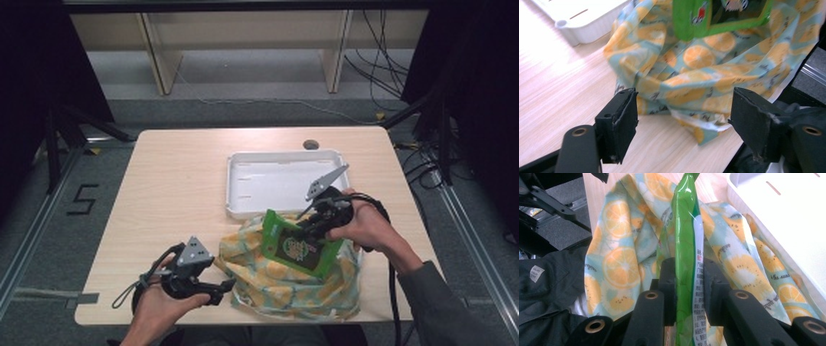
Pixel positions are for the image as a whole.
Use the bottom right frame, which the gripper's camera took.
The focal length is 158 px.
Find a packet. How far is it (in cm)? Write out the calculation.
Location: (686, 255)
Opposite edges: (675, 259), (703, 259)
Span in the image = 703 − 675 = 28 px
Real span ≈ 1.6 cm
Distance from the camera = focal length × real span / span in the image = 158 × 1.6 / 28 = 9.0 cm
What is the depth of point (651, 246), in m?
0.239
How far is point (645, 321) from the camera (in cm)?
5.5
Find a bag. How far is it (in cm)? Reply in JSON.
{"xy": [685, 268], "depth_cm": 8.2}
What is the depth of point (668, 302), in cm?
7.6
